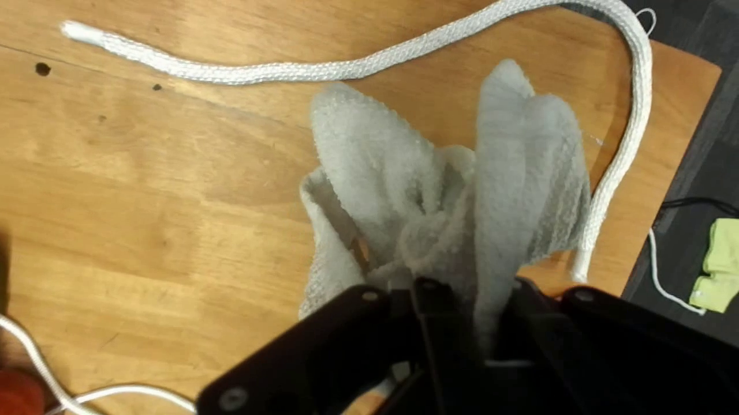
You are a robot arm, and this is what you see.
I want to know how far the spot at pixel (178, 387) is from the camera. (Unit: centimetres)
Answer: 38.0 centimetres
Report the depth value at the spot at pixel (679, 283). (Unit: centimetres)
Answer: 153.8 centimetres
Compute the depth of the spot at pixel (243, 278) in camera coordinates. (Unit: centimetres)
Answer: 36.0 centimetres
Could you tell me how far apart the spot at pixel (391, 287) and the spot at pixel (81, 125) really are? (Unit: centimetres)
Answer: 29.2 centimetres
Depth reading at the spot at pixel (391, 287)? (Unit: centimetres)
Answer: 15.0 centimetres
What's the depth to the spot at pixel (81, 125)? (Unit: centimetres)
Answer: 31.5 centimetres
